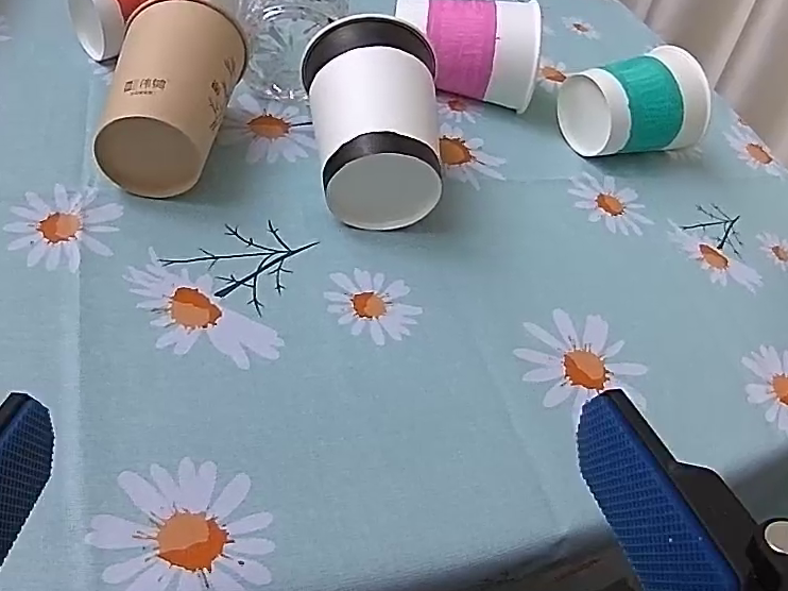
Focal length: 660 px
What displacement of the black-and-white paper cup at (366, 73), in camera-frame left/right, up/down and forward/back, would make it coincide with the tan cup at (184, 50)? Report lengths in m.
left: 0.087 metres / up: 0.011 metres / back: 0.008 metres

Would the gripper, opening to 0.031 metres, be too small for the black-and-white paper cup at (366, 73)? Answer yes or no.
yes

